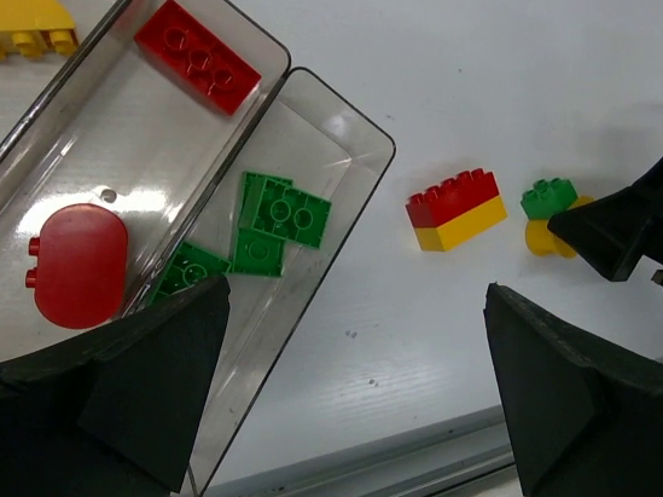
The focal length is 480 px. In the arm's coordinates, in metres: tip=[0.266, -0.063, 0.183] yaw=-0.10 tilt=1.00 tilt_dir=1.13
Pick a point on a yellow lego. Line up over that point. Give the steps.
Yellow lego: at (28, 23)
Where the gripper would land: (244, 272)
Offset right in the image ≈ -0.111 m
Offset up in the image ≈ 0.121 m
Image right, in the arm's axes = (cos(yaw), sin(yaw)) = (cos(-0.10), sin(-0.10)) = (0.995, -0.100)
Image up, in the arm's axes = (-sin(yaw), cos(yaw)) = (0.100, 0.995)
Move = offset right × image right + offset up × image up = -0.111 × (0.995, -0.100) + 0.121 × (0.100, 0.995) = (-0.098, 0.131) m
New position = tip + move = (0.266, -0.063) + (-0.098, 0.131) = (0.168, 0.068) m
Distance to move = √((-0.098)² + 0.131²) = 0.164 m
Already lined up (within 0.02 m)? 0.164 ≥ 0.02, so no
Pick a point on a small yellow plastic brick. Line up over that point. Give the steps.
Small yellow plastic brick: at (544, 243)
Where the gripper would land: (244, 272)
Offset right in the image ≈ 0.251 m
Offset up in the image ≈ 0.022 m
Image right, in the arm's axes = (cos(yaw), sin(yaw)) = (cos(-0.10), sin(-0.10)) = (0.995, -0.100)
Image up, in the arm's axes = (-sin(yaw), cos(yaw)) = (0.100, 0.995)
Move = offset right × image right + offset up × image up = 0.251 × (0.995, -0.100) + 0.022 × (0.100, 0.995) = (0.252, -0.003) m
New position = tip + move = (0.266, -0.063) + (0.252, -0.003) = (0.518, -0.066) m
Distance to move = √(0.252² + (-0.003)²) = 0.252 m
Already lined up (within 0.02 m)? 0.252 ≥ 0.02, so no
